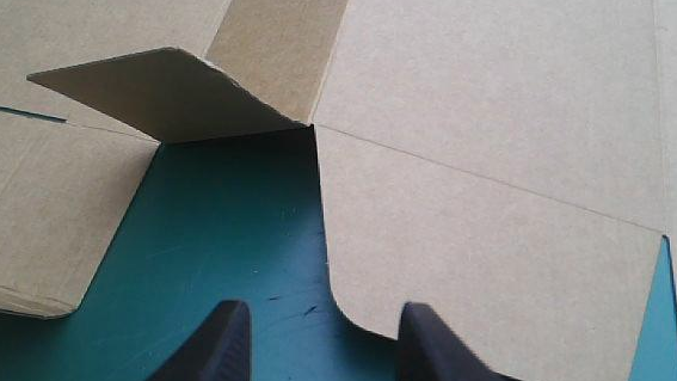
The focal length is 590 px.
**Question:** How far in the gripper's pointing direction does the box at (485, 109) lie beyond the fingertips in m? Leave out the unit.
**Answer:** 0.212

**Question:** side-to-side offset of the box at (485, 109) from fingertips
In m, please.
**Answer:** 0.090 right

